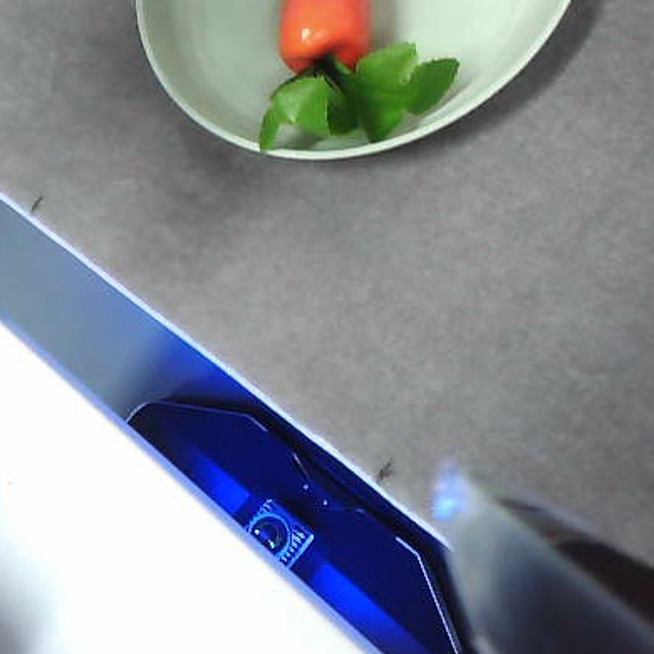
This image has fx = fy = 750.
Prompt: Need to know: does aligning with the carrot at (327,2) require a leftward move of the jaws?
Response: no

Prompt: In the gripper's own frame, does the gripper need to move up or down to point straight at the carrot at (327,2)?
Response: Move the gripper up.

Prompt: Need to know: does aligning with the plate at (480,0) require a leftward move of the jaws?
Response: no

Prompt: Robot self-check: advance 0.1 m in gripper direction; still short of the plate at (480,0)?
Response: yes

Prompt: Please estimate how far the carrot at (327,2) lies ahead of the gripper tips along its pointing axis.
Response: 8.9 in from the fingertips.

